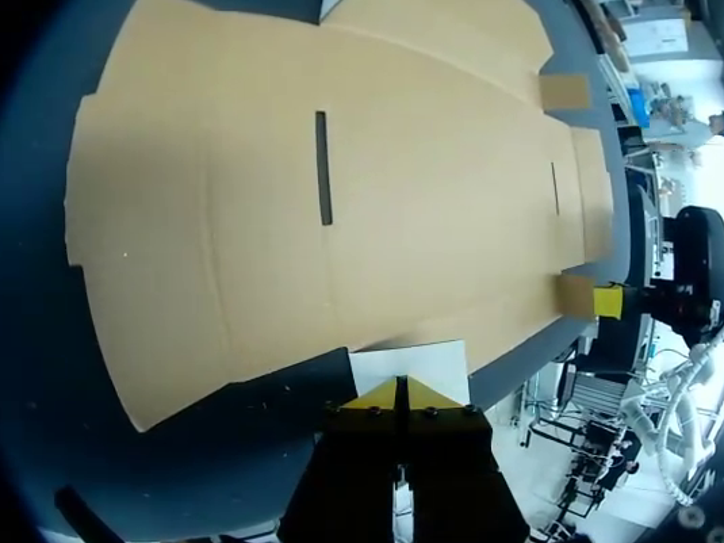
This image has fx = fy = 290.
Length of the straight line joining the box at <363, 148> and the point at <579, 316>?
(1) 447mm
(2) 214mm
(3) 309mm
2
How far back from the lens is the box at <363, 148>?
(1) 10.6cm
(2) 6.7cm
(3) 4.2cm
1
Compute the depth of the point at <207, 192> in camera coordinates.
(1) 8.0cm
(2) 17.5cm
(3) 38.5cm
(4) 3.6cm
1
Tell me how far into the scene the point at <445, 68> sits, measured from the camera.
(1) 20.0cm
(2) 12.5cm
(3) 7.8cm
2
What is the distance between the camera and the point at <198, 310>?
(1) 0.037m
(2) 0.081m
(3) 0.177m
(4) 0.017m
2
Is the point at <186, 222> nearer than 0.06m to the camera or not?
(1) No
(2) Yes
1
